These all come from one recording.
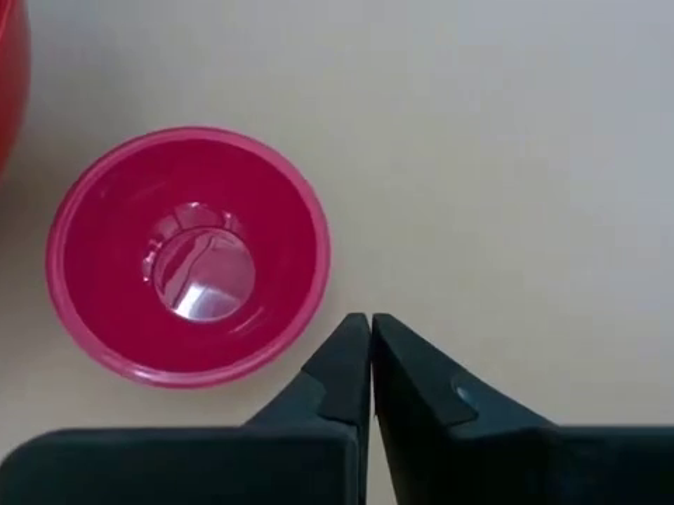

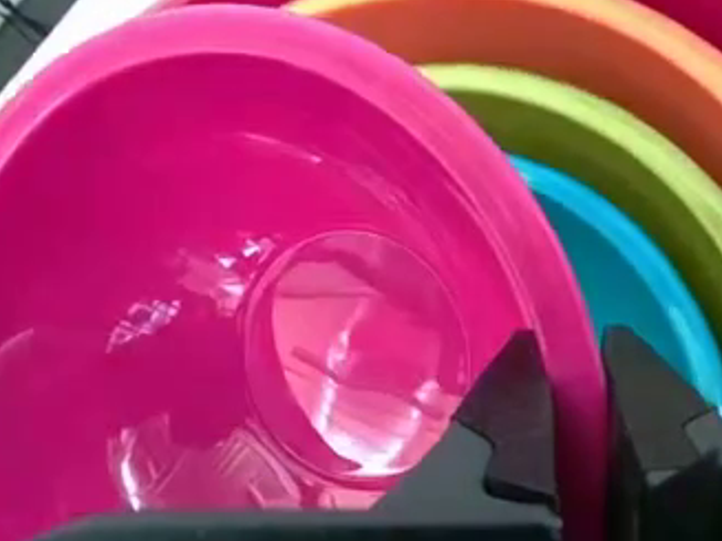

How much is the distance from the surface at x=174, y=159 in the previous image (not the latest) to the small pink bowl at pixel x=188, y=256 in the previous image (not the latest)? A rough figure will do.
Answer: 5 centimetres
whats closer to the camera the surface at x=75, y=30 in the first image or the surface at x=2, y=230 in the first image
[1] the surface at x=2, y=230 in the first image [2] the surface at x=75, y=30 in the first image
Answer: [1] the surface at x=2, y=230 in the first image
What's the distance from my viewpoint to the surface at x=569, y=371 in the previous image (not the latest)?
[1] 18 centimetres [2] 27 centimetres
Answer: [2] 27 centimetres
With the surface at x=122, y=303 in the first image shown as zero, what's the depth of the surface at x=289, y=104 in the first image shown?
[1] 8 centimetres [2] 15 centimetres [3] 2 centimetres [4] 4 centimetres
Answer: [1] 8 centimetres
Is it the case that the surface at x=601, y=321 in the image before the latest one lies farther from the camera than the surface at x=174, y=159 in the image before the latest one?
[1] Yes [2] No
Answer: [1] Yes
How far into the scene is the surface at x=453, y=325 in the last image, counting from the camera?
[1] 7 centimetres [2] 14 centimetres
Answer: [2] 14 centimetres
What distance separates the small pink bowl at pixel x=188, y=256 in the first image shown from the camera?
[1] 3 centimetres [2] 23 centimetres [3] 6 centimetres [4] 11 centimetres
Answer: [2] 23 centimetres
